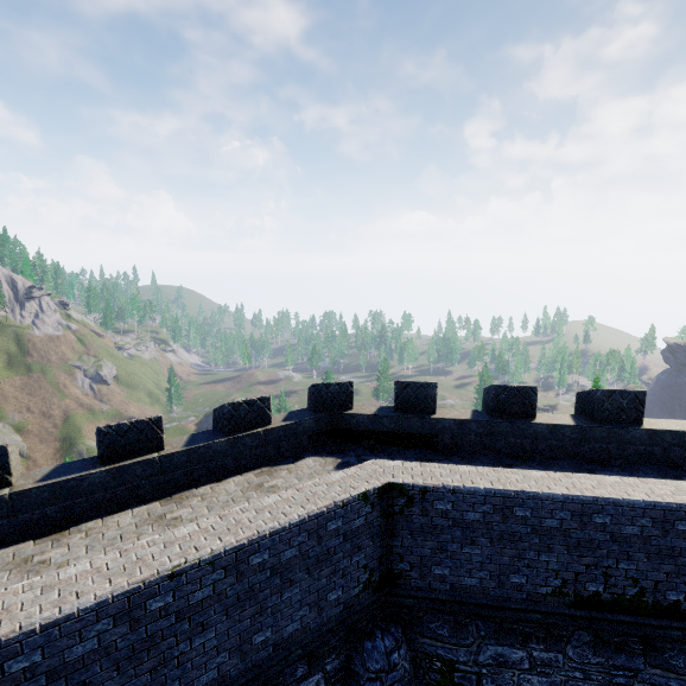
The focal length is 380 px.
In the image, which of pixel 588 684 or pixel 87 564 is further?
pixel 588 684

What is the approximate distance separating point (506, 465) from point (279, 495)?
6.79m

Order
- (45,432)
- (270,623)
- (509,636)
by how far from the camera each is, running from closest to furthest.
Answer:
(270,623), (509,636), (45,432)

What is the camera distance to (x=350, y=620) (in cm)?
812

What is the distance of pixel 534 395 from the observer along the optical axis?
11.4 metres

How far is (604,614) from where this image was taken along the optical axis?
7660 mm

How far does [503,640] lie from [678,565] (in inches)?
155

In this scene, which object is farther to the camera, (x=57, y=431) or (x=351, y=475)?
(x=57, y=431)

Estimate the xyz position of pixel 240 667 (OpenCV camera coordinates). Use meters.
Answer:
(-1.72, 5.54, 6.64)

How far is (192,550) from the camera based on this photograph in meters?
6.14

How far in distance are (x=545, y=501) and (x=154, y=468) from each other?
8778 mm

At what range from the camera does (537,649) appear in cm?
859

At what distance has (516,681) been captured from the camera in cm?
880

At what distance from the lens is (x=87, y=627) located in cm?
524

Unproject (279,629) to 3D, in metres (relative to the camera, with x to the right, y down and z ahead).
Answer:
(-1.12, 5.18, 6.99)

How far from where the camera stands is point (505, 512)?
7738 millimetres

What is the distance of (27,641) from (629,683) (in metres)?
11.4

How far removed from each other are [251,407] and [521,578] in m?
7.61

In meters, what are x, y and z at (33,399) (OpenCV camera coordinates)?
(-62.67, 11.75, 79.96)

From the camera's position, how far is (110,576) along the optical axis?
5648mm

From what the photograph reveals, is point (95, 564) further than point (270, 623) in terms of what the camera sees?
No

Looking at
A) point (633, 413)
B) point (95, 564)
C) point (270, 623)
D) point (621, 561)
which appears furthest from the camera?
point (633, 413)

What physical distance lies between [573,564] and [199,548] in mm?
7219
